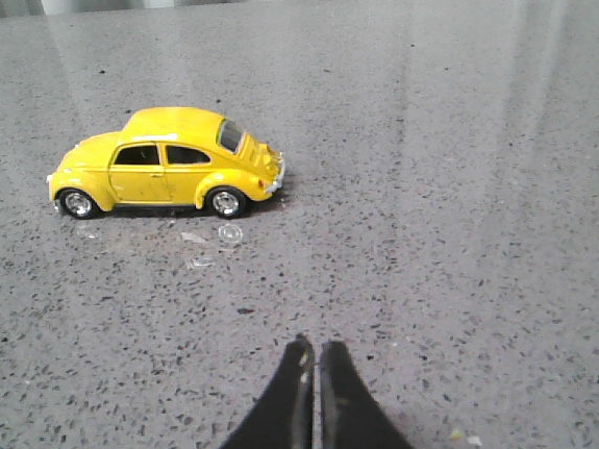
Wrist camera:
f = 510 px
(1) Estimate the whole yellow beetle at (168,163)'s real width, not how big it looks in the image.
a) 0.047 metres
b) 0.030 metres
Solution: a) 0.047 metres
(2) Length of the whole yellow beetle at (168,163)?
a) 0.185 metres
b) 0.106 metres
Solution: b) 0.106 metres
